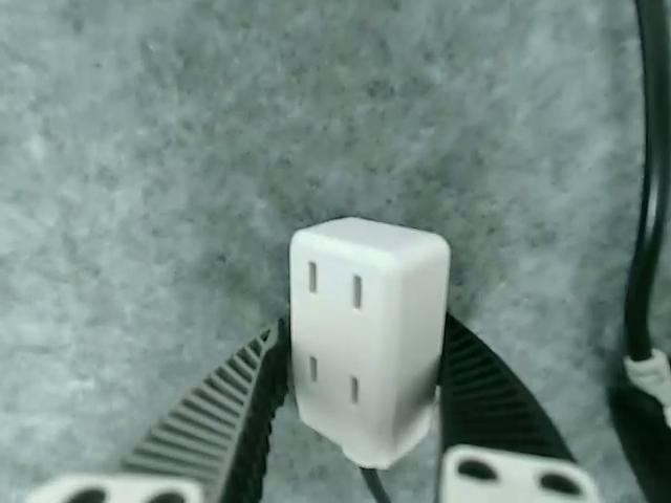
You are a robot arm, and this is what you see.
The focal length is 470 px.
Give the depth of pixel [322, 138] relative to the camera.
108 mm

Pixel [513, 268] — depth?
119 mm

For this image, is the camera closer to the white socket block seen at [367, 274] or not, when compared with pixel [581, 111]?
Yes

